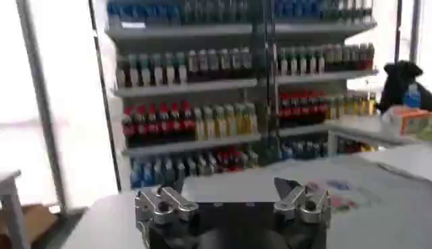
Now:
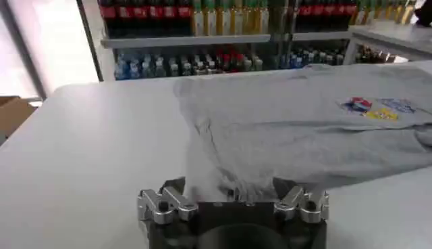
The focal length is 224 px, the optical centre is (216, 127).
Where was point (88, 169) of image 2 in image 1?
out of view
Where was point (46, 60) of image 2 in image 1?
[71, 169]
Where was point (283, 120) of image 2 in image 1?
hidden
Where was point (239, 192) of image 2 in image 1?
out of view
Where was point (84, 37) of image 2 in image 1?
[108, 149]
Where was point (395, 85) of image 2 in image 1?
[348, 174]
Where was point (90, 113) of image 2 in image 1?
[119, 216]
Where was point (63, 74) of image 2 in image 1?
[83, 180]
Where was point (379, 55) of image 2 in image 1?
[361, 140]
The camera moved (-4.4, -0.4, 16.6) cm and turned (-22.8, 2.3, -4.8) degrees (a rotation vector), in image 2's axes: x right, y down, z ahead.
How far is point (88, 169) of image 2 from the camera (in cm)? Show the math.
Match in image 1: out of view, so can't triangulate
Depth by eye: about 25.9 cm
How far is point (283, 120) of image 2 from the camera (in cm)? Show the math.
Match in image 1: hidden, so can't triangulate
Depth by eye: about 35.3 cm
